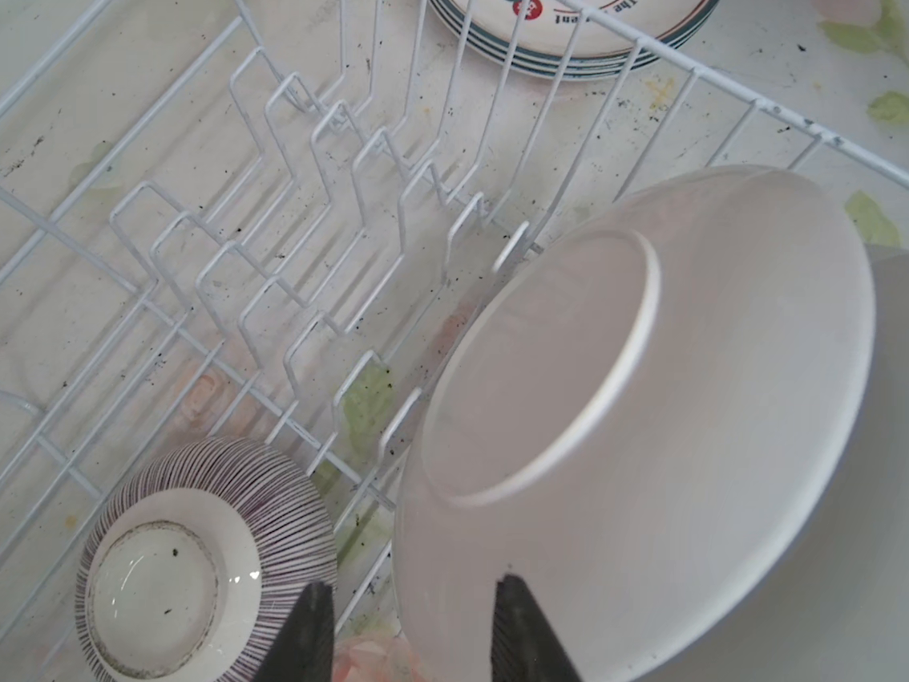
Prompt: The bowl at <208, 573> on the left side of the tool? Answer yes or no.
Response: yes

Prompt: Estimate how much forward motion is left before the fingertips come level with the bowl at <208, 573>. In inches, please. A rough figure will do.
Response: 3 inches

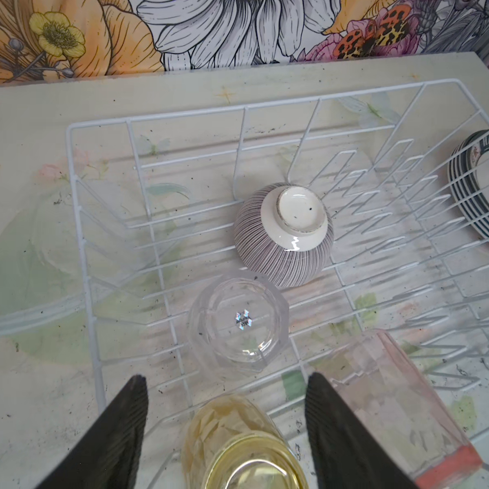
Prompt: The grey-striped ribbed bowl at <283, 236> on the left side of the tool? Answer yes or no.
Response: no

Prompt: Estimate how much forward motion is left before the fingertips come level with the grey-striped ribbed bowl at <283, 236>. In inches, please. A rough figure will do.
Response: 7 inches

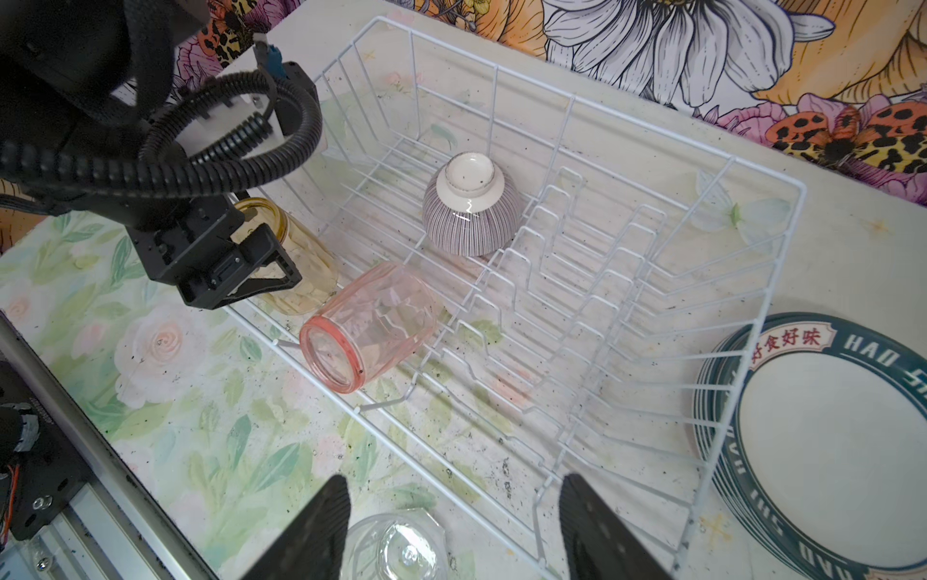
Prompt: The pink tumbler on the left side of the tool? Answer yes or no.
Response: yes

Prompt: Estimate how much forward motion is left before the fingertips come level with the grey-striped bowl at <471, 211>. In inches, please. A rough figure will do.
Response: 10 inches

